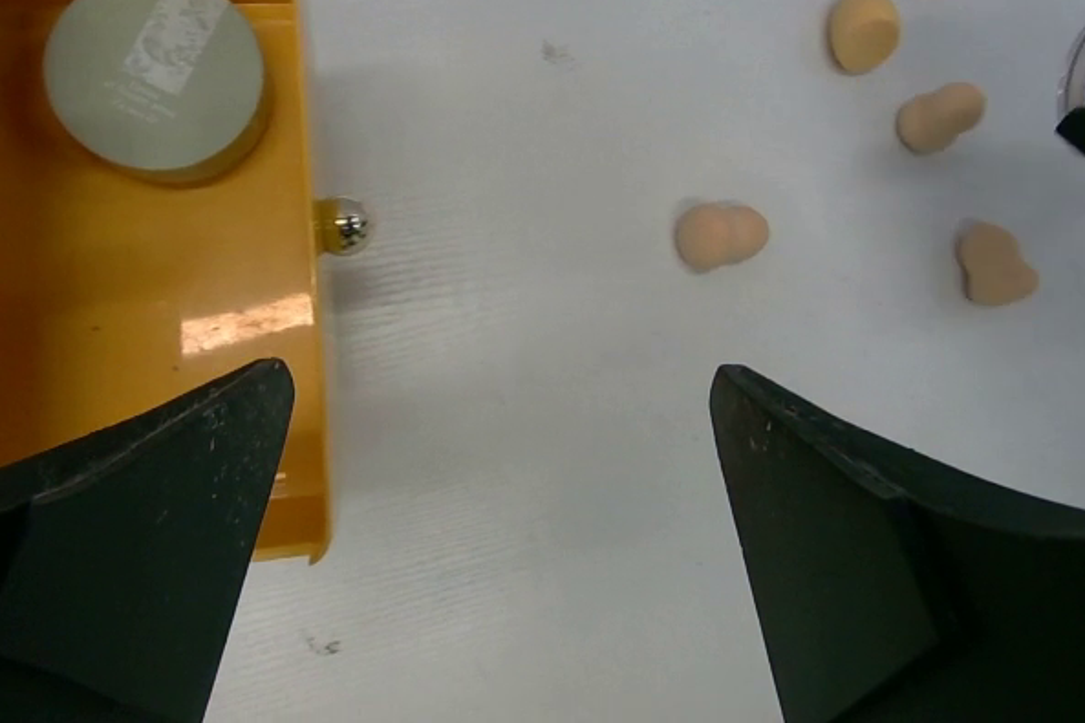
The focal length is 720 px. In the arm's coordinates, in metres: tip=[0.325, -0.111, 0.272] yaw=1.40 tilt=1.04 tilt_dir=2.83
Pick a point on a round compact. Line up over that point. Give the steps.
Round compact: at (154, 68)
Spot straight below the gripper: (411, 390)
Gap right in the picture ≈ -0.107 m
Gap up in the picture ≈ 0.114 m
Picture right, in the arm's axes = (cos(yaw), sin(yaw)) = (cos(1.40), sin(1.40)) = (0.170, 0.985)
Picture up, in the arm's axes = (-sin(yaw), cos(yaw)) = (-0.985, 0.170)
Move = gap right × picture right + gap up × picture up = -0.107 × (0.170, 0.985) + 0.114 × (-0.985, 0.170) = (-0.130, -0.086) m
New position = tip + move = (0.325, -0.111) + (-0.130, -0.086) = (0.195, -0.197) m
Distance to move = √((-0.130)² + (-0.086)²) = 0.156 m
Lined up already (within 0.02 m)? 0.156 ≥ 0.02, so no
